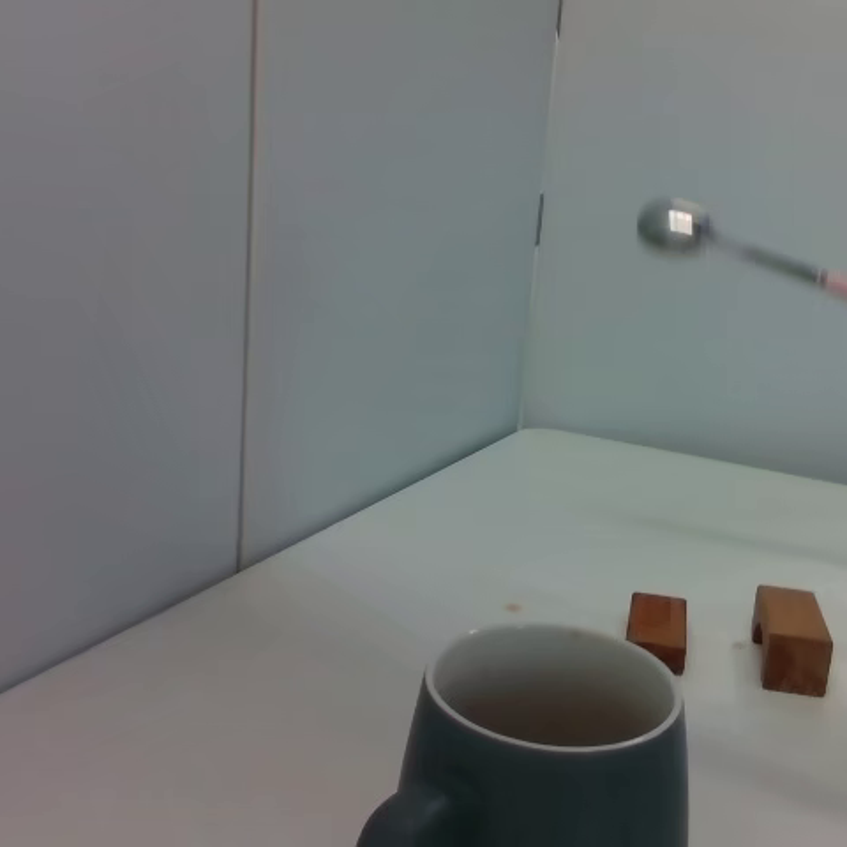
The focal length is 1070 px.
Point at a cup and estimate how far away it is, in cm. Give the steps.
Location: (535, 766)
Opposite edges: (410, 735), (683, 735)
Size in pixels = 683 - 410 = 273 px
Real size ≈ 7.9 cm
Distance from the camera = focal length · real size / size in pixels = 1070 · 7.9 / 273 = 31.0 cm
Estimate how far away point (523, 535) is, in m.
0.690
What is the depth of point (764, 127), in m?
0.850
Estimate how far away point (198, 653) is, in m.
0.506
